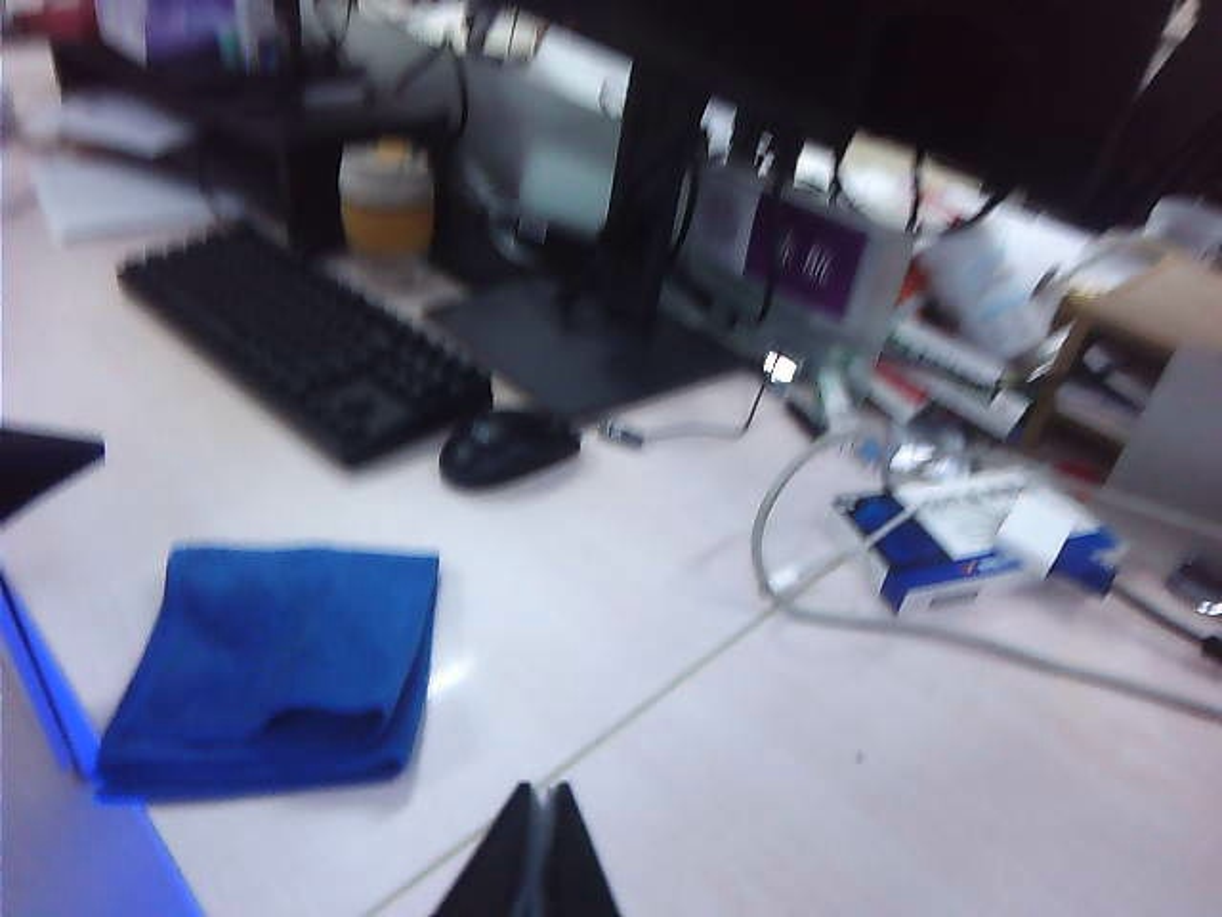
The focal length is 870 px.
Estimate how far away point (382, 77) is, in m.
1.06
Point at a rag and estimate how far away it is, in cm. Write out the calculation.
Pixel: (279, 661)
Edge pixels: (134, 672), (428, 677)
Size in pixels = sqrt((428 - 134)^2 + (677 - 672)^2) = 294 px
True size ≈ 14.9 cm
Distance from the camera = focal length * true size / size in pixels = 870 * 14.9 / 294 = 44.1 cm
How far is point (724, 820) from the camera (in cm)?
43.5
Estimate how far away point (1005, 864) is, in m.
0.43
